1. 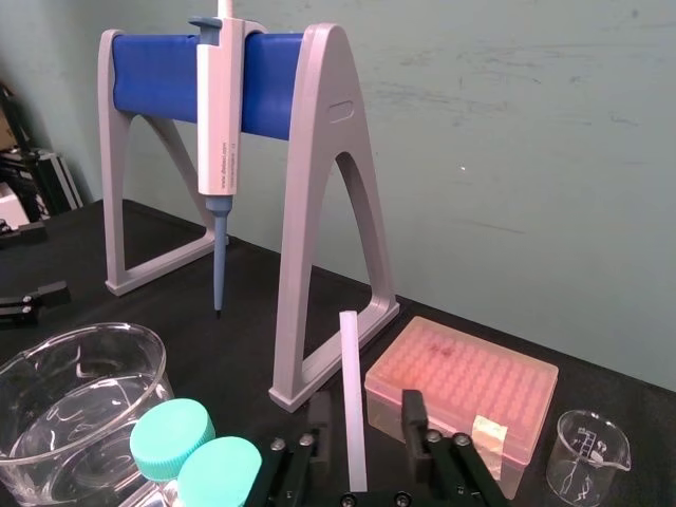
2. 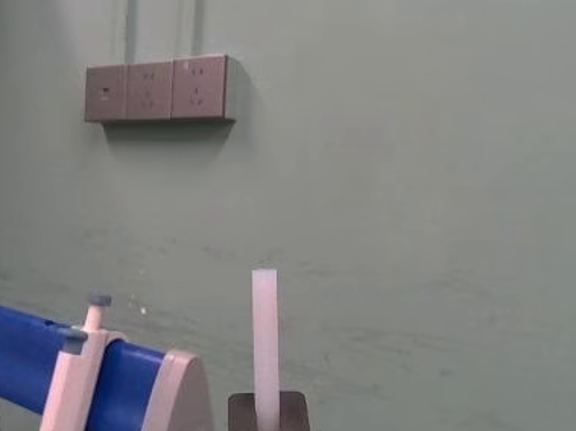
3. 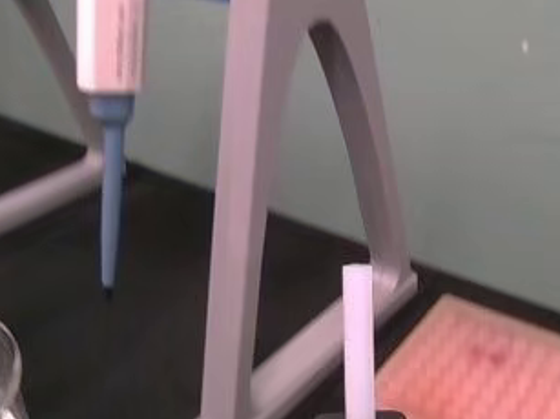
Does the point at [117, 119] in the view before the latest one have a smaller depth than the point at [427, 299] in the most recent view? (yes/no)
no
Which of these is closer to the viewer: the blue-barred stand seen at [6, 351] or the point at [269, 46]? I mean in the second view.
the blue-barred stand seen at [6, 351]
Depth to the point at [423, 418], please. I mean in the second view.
71.5 centimeters
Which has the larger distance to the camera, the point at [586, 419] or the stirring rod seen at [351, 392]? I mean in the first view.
the point at [586, 419]
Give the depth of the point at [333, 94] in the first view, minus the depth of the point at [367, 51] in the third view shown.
-6.6 centimeters
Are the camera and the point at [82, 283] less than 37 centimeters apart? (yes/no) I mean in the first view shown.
no
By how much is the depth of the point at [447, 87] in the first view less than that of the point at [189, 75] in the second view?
21.7 centimeters
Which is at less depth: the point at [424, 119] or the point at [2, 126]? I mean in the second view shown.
the point at [424, 119]
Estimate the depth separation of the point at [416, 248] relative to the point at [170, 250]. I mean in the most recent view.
33.0 centimeters
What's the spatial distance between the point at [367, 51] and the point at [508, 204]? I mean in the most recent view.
44.2 centimeters
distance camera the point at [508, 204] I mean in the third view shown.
72.7 centimeters
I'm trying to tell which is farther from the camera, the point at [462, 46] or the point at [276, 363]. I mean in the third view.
the point at [462, 46]
